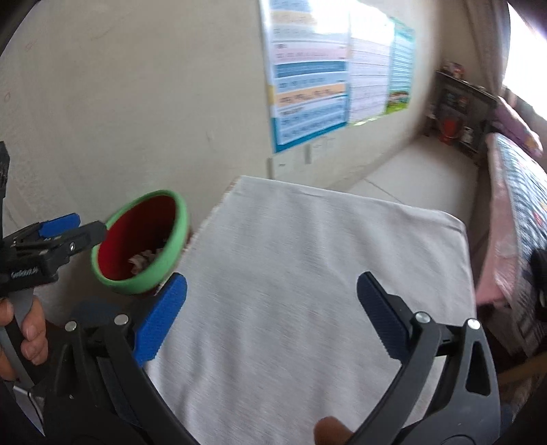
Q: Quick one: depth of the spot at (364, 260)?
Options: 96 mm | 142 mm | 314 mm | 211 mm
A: 314 mm
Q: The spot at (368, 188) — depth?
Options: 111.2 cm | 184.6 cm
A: 111.2 cm
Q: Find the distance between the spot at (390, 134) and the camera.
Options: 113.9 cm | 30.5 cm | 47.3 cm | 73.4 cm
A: 113.9 cm
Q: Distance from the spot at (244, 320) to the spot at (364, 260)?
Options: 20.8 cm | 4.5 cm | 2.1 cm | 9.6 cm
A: 20.8 cm
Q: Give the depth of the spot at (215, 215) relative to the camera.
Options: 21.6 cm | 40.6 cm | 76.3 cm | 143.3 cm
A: 40.6 cm
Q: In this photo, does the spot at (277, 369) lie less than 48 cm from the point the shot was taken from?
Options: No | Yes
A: Yes
